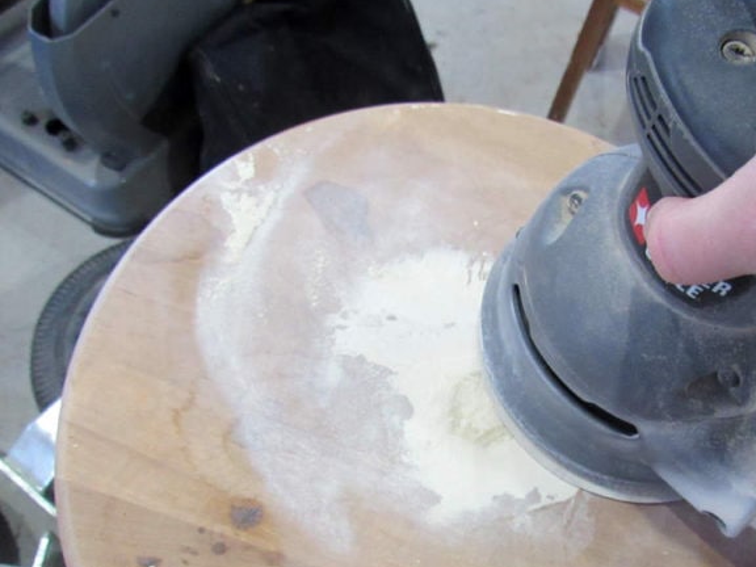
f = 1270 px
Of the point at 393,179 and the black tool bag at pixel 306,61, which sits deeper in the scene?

the black tool bag at pixel 306,61

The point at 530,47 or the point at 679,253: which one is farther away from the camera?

the point at 530,47

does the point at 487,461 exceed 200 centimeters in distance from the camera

nope

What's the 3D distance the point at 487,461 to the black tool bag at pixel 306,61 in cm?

approx. 50.8 centimeters

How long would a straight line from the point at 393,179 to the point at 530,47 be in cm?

approx. 85.1 centimeters

